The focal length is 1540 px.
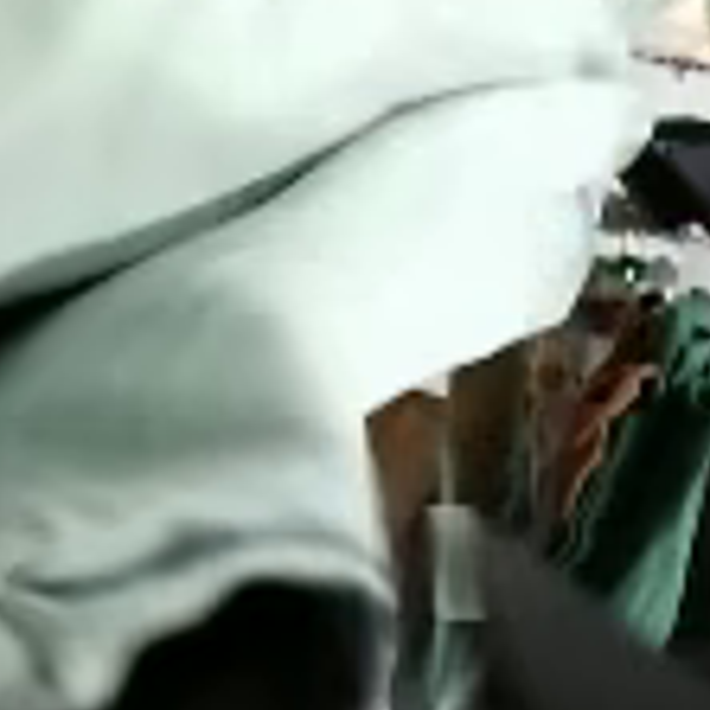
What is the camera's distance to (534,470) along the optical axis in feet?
2.972

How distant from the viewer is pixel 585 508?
0.996m

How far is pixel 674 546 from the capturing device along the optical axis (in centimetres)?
101.6

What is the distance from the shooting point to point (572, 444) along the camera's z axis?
970 mm

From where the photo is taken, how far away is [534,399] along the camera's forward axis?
84.7cm

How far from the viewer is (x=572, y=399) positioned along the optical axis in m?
0.954

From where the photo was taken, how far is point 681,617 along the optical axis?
1.902m

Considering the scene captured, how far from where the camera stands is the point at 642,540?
0.998 meters

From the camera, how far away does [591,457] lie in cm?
97.4
